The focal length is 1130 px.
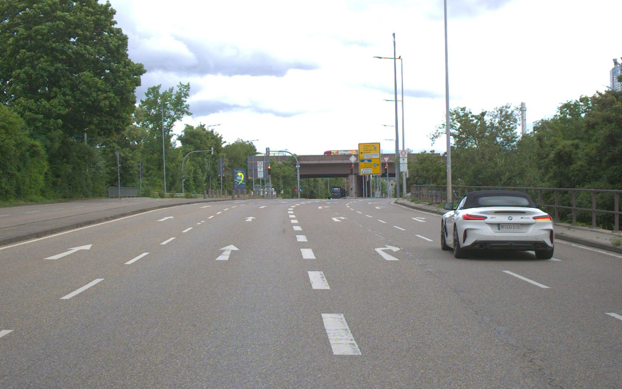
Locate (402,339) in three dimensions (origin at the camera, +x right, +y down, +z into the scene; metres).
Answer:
(0.90, 1.40, 11.06)

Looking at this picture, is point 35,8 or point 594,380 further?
point 35,8

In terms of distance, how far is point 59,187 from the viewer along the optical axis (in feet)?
256

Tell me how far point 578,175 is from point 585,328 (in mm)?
25260

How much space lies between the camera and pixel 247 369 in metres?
9.23

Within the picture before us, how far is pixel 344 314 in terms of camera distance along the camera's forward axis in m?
13.0

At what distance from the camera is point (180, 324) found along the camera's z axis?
39.6 ft

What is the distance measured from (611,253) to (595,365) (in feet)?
48.5

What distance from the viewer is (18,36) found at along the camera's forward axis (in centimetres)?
7678

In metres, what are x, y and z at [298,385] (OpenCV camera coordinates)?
(-0.09, 1.43, 8.48)

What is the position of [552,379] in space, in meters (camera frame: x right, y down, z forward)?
(1.90, 1.44, 8.87)

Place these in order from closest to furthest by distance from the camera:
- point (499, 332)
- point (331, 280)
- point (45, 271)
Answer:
1. point (499, 332)
2. point (331, 280)
3. point (45, 271)

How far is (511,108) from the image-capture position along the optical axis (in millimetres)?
57302

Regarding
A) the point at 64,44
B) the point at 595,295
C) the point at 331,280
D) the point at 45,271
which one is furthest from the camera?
the point at 64,44

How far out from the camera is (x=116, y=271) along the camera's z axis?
18996 mm

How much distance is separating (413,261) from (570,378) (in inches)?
497

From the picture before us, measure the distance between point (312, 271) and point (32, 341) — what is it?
881 cm

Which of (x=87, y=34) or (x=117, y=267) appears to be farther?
(x=87, y=34)

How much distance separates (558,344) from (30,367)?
15.9ft

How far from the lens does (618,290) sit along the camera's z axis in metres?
16.0

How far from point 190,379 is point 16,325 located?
3.97m

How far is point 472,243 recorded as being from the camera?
20651mm

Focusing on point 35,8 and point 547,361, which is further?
point 35,8
